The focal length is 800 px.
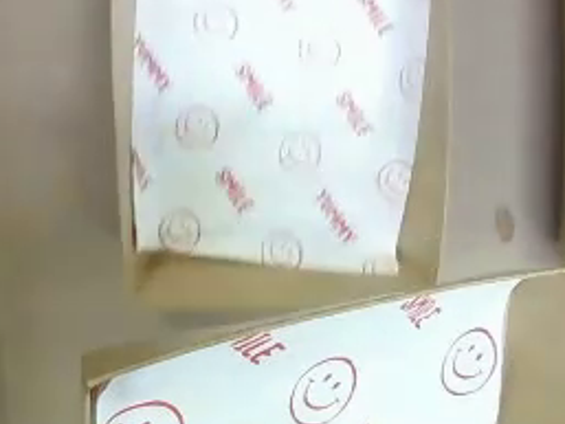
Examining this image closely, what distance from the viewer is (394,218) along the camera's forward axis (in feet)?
1.15

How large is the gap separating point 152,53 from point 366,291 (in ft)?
0.46

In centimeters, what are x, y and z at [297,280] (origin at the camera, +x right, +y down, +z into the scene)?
(0.7, 2.9, 34.8)

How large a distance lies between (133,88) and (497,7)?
6.52 inches

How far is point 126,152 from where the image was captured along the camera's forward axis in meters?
0.32

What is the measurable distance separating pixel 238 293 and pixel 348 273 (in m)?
0.05

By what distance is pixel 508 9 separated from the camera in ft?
1.14

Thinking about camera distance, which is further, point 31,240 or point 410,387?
point 31,240

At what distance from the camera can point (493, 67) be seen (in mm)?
349

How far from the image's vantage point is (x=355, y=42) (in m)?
0.34

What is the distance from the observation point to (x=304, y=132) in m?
0.34

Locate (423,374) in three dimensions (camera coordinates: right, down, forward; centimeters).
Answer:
(3.1, 3.4, 17.0)

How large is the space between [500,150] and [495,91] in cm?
2.7

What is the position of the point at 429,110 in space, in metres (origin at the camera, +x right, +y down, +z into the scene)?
(0.063, -0.044, 0.336)

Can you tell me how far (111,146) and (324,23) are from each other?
103 mm

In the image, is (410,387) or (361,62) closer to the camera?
(410,387)

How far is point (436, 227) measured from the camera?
33.2 centimetres

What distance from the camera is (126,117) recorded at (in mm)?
320

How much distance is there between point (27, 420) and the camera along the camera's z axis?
1.109 ft

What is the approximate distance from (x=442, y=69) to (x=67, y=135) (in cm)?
15.8
